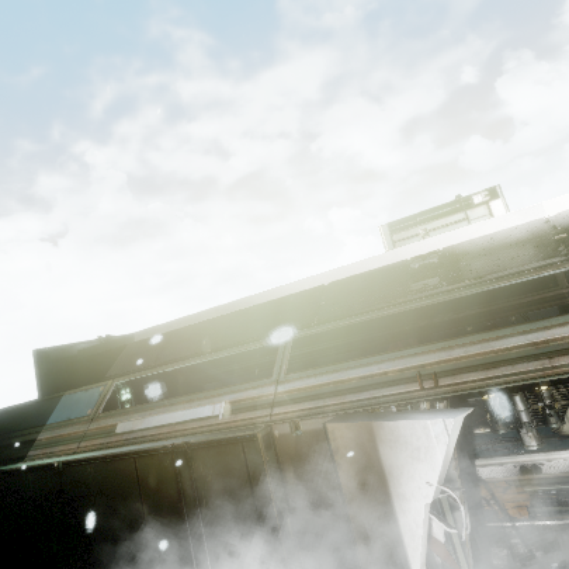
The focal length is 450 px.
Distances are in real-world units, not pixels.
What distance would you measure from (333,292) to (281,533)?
11.7 feet

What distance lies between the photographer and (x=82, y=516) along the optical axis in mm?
6753

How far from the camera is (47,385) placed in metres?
10.8

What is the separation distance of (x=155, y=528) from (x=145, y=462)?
0.78 meters

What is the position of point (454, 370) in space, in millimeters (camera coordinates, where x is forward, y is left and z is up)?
(4647, -1706, -839)

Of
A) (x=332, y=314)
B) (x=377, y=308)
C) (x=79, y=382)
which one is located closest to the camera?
(x=377, y=308)

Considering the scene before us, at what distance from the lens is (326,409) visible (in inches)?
204

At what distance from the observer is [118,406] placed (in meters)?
11.7

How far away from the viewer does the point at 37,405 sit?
9006 millimetres

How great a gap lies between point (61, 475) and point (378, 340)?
7852 millimetres

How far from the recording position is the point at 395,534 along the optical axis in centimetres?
423

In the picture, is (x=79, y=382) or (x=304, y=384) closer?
(x=304, y=384)

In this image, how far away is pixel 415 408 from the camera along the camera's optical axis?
456 centimetres

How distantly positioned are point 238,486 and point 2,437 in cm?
590

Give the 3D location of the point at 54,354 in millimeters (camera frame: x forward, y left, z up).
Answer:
(11052, 5506, -1633)

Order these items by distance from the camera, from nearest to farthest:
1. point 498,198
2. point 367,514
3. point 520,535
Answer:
point 367,514 → point 520,535 → point 498,198

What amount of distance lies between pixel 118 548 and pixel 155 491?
107 centimetres

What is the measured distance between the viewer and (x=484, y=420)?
1212 cm

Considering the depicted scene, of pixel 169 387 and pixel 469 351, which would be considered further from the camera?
pixel 169 387

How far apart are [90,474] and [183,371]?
7938mm

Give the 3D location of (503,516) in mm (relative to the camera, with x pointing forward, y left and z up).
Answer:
(8483, -3863, -4027)

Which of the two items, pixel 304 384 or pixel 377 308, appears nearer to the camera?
pixel 304 384

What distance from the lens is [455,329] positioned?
12.2 metres
